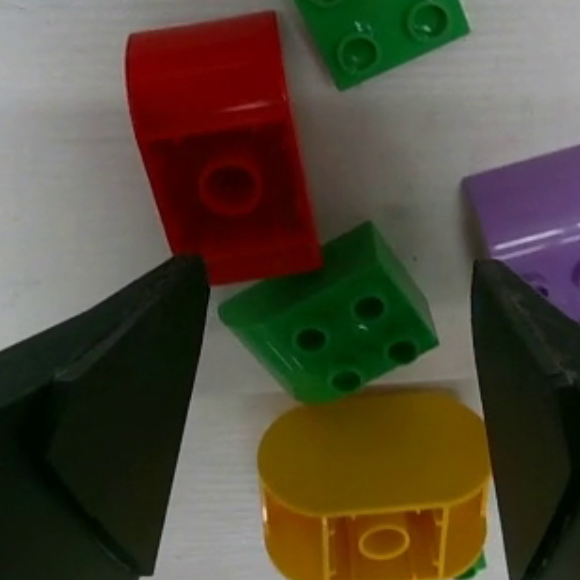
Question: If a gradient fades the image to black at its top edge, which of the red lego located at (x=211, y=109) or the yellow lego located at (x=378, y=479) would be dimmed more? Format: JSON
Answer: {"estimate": "the red lego"}

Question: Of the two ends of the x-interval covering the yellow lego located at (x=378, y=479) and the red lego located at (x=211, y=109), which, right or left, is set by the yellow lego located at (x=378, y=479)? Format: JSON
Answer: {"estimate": "right"}

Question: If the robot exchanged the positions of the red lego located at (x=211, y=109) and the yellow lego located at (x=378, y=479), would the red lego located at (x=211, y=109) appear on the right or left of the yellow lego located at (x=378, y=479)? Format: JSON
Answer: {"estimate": "right"}

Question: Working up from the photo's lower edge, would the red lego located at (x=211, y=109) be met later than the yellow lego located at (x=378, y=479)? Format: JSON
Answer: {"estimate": "yes"}

